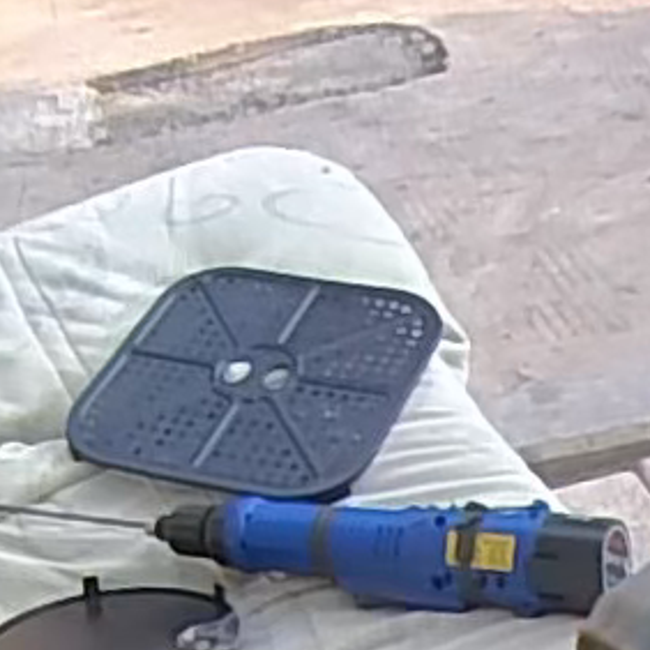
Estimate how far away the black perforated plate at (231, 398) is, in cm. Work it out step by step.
Opposite edges: (66, 439), (441, 319)
Real size ≈ 26.6 cm
Apparent size = √((441 - 66)² + (439 - 319)²) = 394 px
Focal length ≈ 1360 px
Depth = focal length · real size / apparent size = 1360 · 26.6 / 394 = 91.8 cm
